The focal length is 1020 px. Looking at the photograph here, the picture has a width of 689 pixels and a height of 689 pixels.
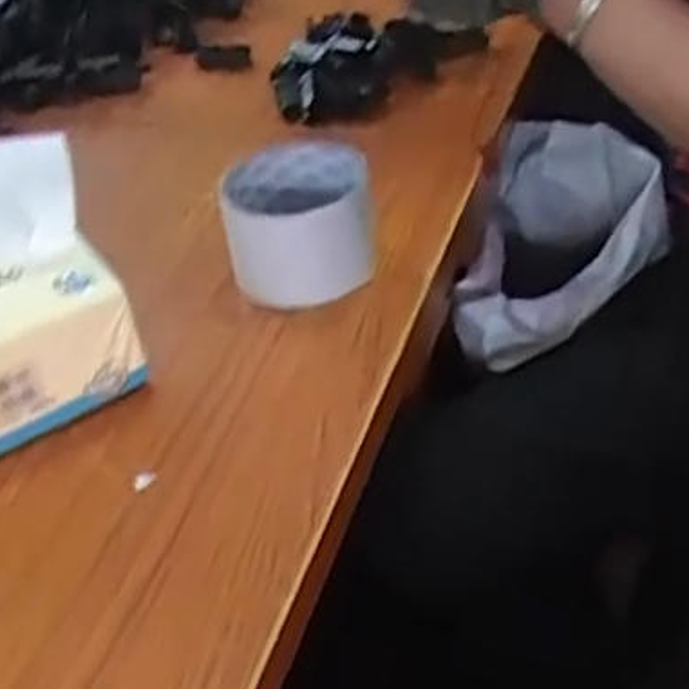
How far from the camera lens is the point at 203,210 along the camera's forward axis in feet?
2.27

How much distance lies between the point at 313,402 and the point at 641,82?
0.29m

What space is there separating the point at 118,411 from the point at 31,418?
0.145 feet

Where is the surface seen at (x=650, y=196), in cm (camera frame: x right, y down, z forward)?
(22.1, -10.7, 74.4)

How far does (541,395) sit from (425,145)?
19.9cm

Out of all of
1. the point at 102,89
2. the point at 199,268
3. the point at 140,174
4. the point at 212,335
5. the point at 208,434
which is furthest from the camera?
the point at 102,89

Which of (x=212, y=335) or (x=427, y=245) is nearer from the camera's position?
(x=212, y=335)

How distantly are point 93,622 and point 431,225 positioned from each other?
43.4 cm

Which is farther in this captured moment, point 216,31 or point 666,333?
point 216,31

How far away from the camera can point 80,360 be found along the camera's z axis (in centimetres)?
50.4

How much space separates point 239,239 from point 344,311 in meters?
0.07

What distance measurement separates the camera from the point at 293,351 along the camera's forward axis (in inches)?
22.03

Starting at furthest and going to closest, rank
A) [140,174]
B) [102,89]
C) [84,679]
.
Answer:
1. [102,89]
2. [140,174]
3. [84,679]

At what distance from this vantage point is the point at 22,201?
1.607 feet

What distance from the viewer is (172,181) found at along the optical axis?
718 millimetres

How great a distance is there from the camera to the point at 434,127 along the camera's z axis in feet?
2.42

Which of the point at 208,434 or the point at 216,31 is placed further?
the point at 216,31

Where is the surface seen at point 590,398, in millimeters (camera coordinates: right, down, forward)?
(174, 39, 728)

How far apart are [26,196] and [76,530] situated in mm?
163

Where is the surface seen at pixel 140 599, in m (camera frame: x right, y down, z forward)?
(-0.089, 0.111, 0.441)

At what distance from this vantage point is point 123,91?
0.80m

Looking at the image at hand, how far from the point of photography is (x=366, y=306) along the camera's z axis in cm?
56.6

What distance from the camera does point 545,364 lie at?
729 mm
